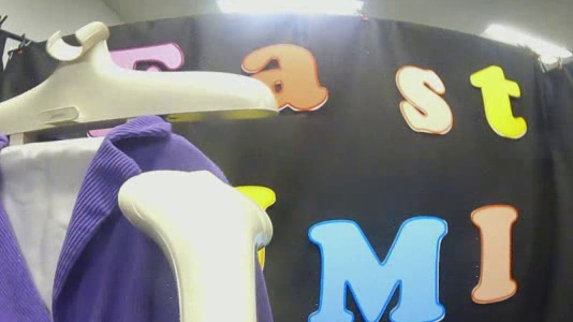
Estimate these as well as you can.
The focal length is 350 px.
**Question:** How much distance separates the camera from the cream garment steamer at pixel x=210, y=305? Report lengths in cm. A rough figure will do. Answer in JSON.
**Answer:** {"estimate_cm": 12}

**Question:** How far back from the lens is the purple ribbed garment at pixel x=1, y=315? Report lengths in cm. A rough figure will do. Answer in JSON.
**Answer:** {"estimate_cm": 19}

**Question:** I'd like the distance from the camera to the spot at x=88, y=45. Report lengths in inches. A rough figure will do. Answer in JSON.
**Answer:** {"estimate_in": 13}

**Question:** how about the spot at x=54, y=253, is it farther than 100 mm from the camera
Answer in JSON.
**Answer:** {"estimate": true}

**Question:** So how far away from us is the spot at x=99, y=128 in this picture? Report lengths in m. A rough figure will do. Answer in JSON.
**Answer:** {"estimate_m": 0.31}

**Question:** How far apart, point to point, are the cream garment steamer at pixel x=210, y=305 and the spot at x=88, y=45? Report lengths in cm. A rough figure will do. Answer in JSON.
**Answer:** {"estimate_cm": 35}

